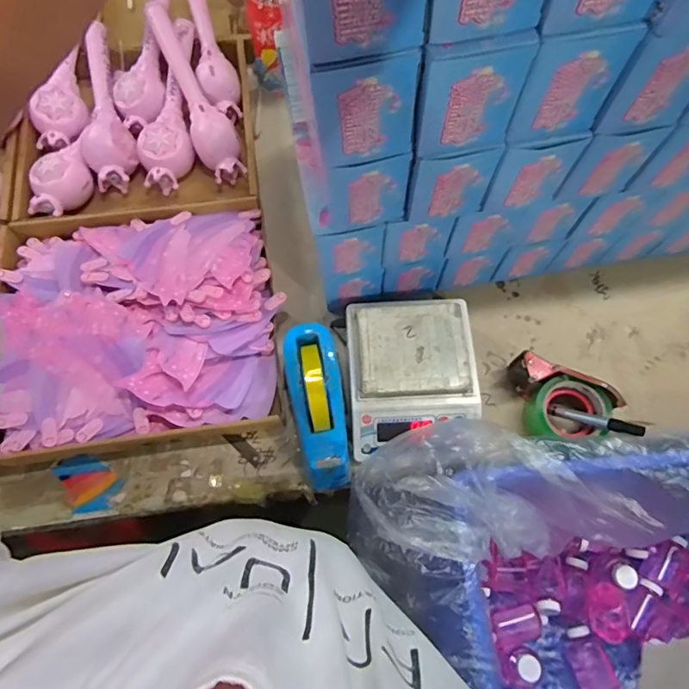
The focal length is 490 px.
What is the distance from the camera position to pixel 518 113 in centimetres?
45.0

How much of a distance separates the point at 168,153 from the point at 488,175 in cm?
52.9

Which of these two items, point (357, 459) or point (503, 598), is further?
point (503, 598)

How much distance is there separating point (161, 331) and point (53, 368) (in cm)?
14.4

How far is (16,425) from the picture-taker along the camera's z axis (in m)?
0.632

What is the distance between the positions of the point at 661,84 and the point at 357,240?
1.072ft

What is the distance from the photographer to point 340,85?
38.6 cm

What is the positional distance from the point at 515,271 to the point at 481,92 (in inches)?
15.85

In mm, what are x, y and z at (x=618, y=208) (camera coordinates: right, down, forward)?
(352, -174, 630)

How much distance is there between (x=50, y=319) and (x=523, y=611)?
2.693ft

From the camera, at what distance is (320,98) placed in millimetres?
398

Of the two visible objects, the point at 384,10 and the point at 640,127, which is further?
the point at 640,127

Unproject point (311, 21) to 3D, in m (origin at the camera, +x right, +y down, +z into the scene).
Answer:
(-0.023, -0.225, 0.341)

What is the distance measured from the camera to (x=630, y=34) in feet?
1.292

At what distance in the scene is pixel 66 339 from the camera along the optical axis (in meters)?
0.649

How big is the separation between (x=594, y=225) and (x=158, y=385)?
620 mm

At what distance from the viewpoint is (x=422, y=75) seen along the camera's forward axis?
393mm

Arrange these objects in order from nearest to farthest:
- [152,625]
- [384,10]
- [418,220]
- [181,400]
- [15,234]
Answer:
1. [152,625]
2. [384,10]
3. [418,220]
4. [181,400]
5. [15,234]

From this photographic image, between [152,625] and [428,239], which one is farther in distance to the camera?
[428,239]

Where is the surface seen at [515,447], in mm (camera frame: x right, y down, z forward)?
(206, 124, 593)

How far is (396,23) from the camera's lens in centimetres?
35.0

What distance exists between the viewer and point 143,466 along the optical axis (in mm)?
683

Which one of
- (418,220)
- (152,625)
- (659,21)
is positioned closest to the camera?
(152,625)
